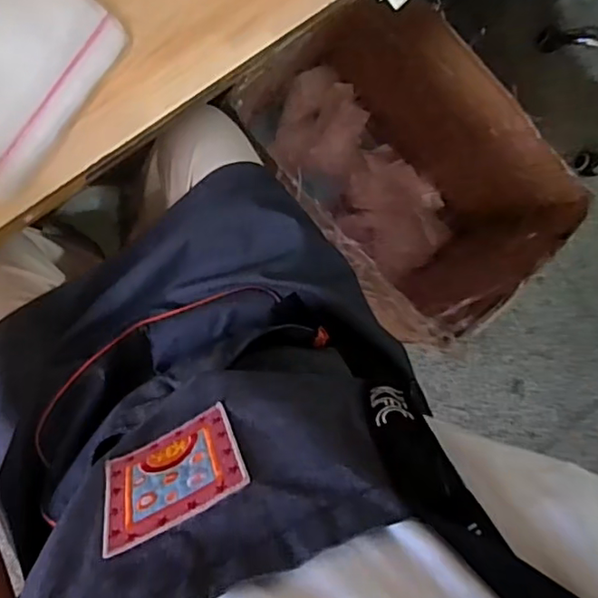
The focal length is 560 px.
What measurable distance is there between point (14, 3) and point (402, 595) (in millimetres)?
545

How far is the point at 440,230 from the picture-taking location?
4.389 ft

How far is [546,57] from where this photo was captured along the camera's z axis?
5.013 feet

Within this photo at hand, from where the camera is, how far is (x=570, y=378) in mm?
1582

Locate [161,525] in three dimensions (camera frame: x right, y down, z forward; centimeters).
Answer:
(-7.1, 11.1, 27.9)

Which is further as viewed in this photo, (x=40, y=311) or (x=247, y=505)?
(x=40, y=311)

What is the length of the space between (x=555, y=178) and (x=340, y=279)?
611 mm

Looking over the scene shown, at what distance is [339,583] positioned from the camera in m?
0.222

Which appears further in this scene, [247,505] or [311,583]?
[247,505]

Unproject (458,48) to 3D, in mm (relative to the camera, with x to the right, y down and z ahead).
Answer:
(270, -444, 1002)

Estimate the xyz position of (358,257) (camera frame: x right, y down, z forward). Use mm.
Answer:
(87, -72, 944)

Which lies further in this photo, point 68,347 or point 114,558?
point 68,347

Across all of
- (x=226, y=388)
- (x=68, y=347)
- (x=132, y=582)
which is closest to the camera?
(x=132, y=582)

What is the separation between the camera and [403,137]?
129.6 centimetres

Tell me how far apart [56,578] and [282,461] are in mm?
125

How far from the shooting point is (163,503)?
0.292 m

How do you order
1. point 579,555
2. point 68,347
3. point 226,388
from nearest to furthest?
point 579,555, point 226,388, point 68,347

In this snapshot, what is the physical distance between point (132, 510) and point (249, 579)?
92mm

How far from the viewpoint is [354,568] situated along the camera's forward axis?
0.226 meters

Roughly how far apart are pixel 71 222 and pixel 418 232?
0.780m

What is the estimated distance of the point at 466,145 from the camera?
1.208 metres

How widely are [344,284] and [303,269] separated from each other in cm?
5.1

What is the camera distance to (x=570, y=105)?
5.181 ft
